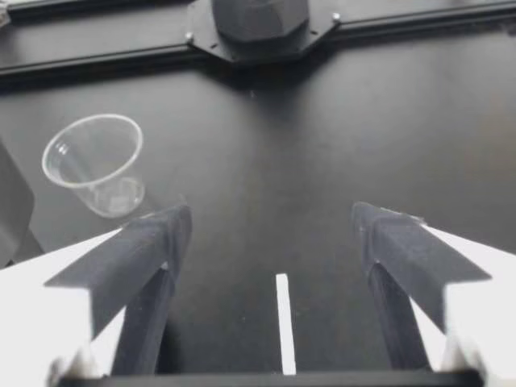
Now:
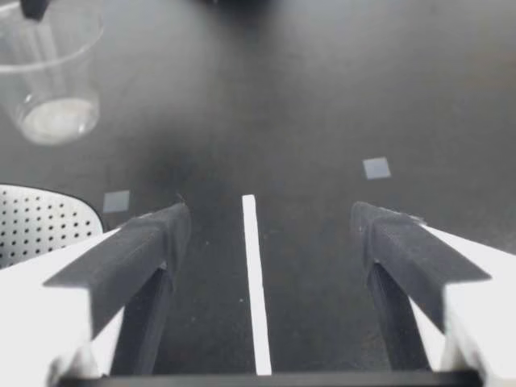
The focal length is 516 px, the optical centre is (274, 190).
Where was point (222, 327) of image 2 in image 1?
out of view
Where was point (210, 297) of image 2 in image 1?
[245, 368]
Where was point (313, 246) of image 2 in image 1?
[339, 322]
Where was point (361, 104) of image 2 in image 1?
[384, 190]
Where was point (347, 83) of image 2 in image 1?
[371, 171]
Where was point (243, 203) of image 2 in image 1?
[276, 281]
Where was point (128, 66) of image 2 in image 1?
[175, 153]
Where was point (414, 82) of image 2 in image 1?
[432, 171]
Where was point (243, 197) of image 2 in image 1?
[277, 275]
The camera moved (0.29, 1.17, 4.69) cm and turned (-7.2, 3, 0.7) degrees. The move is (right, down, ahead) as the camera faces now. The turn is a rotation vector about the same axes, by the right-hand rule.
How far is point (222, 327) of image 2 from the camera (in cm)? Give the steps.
Match in image 1: out of view, so can't triangulate
Depth by eye ≈ 34.3 cm
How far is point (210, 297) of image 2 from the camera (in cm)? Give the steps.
Match in image 1: (245, 368)
Lens distortion: small
Without the rotation = (245, 368) rotated by (7.2, -3, -0.7) degrees = (221, 299)
Disparity in x = 221 - 210 = 11 px
Pixels from centre = 221 - 274 = -53 px
Depth = (focal length × move right - pixels from centre × move ahead) / disparity = (516 × 0.29 - (-53) × 4.69) / 11 = (149.64 - (-248.57)) / 11 = 398.21 / 11 = 36.2 cm
